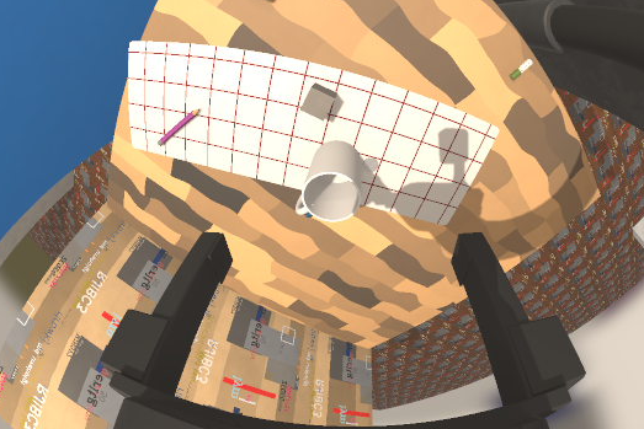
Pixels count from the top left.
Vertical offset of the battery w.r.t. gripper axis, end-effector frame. 3.3 inches up in the wrist view.
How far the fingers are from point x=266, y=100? It measures 12.7 inches.
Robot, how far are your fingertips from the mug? Something like 12.1 inches.
